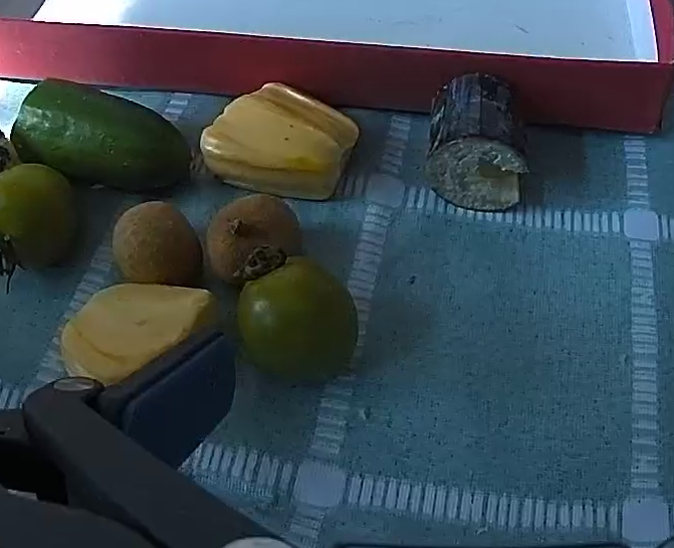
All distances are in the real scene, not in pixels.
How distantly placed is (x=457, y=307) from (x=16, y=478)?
0.543 feet

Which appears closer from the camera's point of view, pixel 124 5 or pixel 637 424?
pixel 637 424

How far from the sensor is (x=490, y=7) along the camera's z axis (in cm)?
31.5

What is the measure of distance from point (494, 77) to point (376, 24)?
81 mm

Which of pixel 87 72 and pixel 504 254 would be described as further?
pixel 87 72

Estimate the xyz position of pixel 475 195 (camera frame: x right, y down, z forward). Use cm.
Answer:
(4.7, -2.6, 25.0)

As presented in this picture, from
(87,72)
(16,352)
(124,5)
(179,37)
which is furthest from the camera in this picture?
(124,5)

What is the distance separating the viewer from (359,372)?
223 millimetres

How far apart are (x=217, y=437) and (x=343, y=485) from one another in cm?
3.8

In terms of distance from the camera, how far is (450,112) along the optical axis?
0.793 ft

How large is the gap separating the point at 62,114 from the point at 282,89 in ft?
0.264

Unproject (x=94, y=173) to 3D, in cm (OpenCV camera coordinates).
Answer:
(-8.5, -3.2, 25.3)

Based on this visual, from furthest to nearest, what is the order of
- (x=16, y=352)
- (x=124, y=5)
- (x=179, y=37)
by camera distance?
(x=124, y=5) > (x=179, y=37) > (x=16, y=352)

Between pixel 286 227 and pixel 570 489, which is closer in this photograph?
pixel 570 489

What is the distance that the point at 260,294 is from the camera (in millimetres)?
206

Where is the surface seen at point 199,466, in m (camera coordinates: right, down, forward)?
(-0.040, 0.055, 0.208)

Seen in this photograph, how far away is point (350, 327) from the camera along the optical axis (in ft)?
0.680

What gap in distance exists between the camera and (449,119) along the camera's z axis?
241 mm

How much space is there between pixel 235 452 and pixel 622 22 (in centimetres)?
24.5

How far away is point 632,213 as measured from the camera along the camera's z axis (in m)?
0.249

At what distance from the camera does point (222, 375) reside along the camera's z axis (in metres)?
0.128

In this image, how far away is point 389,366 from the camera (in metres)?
0.224

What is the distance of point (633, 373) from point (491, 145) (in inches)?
3.32
